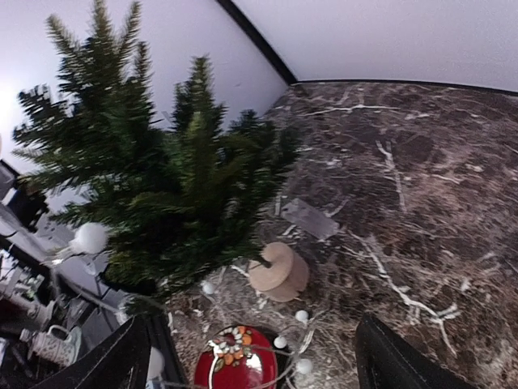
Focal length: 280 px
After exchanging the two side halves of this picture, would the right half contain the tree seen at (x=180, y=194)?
yes

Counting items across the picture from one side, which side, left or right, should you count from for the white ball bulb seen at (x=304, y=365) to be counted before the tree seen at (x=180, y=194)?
right

